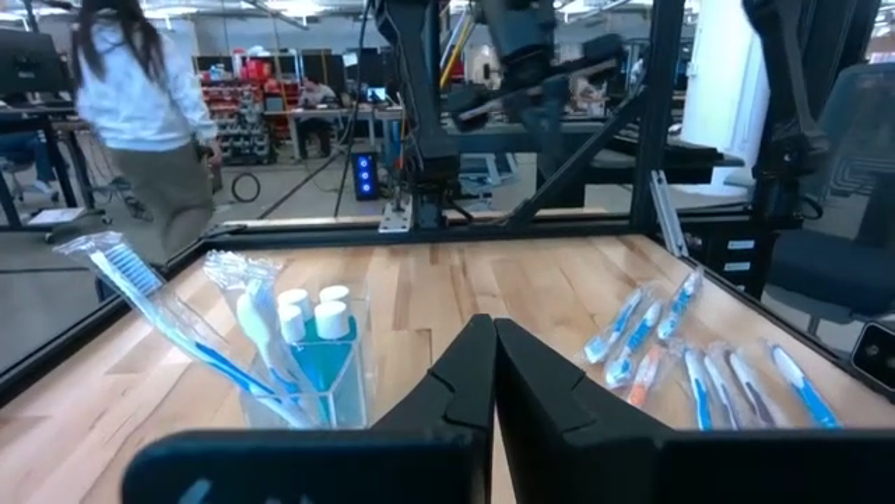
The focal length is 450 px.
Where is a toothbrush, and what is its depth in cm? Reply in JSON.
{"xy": [821, 413], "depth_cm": 27.9}
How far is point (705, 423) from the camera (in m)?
0.280
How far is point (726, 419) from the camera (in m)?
0.282
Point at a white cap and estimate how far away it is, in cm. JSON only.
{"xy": [330, 312], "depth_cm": 32.1}
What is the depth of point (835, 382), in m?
0.313
